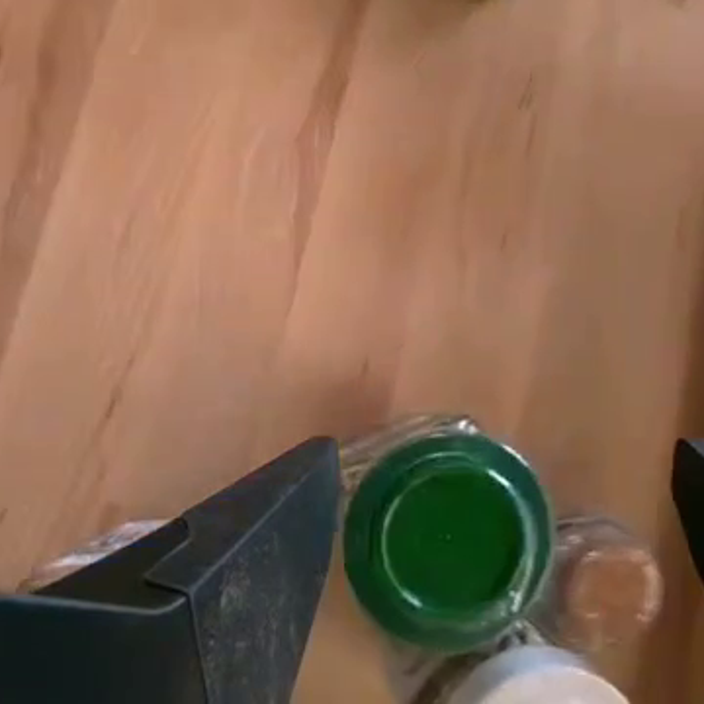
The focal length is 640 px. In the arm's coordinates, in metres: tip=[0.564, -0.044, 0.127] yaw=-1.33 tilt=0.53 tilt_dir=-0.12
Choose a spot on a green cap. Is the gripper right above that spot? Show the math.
Green cap: at (448, 511)
Where the gripper would land: (478, 456)
Offset right in the image ≈ -0.006 m
Offset up in the image ≈ -0.011 m
Image right, in the arm's axes = (cos(yaw), sin(yaw)) = (cos(-1.33), sin(-1.33)) = (0.238, -0.971)
Image up, in the arm's axes = (-sin(yaw), cos(yaw)) = (0.971, 0.238)
Move = offset right × image right + offset up × image up = -0.006 × (0.238, -0.971) + (-0.011) × (0.971, 0.238) = (-0.012, 0.003) m
New position = tip + move = (0.564, -0.044) + (-0.012, 0.003) = (0.552, -0.041) m
Distance to move = √((-0.012)² + 0.003²) = 0.012 m
Lined up (within 0.02 m)? 0.012 < 0.02, so yes
